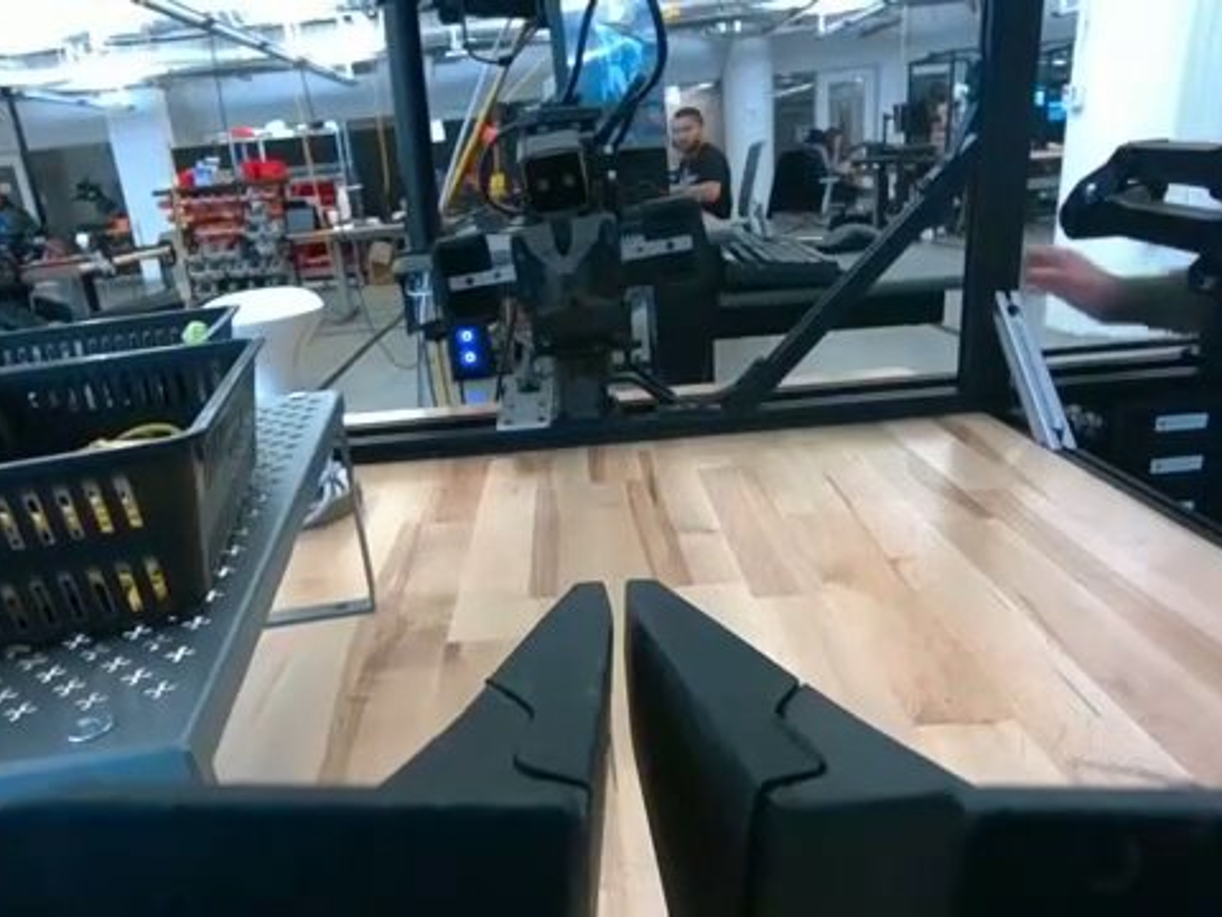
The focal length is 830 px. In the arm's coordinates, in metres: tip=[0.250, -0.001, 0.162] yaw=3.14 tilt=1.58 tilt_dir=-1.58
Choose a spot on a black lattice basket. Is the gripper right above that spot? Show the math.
Black lattice basket: pixel (54, 538)
Spot straight below the gripper: below the picture
Gap right in the picture: about -0.140 m
Gap up in the picture: about 0.098 m
Picture right, in the arm's axes = (cos(yaw), sin(yaw)) = (cos(3.14), sin(3.14)) = (-1.000, 0.002)
Picture up, in the arm's axes = (-sin(yaw), cos(yaw)) = (-0.002, -1.000)
Move = gap right * picture right + gap up * picture up = -0.140 * (-1.000, 0.002) + 0.098 * (-0.002, -1.000) = (0.140, -0.098) m
Target = tip + move = (0.250, -0.001) + (0.140, -0.098) = (0.390, -0.099) m
Length of the move = sqrt(0.140^2 + (-0.098)^2) = 0.171 m
Lined up (within 0.02 m)? 0.171 >= 0.02, so no
